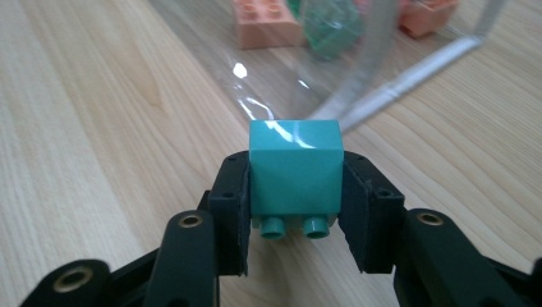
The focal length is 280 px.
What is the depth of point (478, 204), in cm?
14.1
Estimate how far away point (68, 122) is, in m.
0.146
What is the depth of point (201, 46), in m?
0.187
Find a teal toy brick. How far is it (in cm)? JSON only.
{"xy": [295, 172], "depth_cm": 8.6}
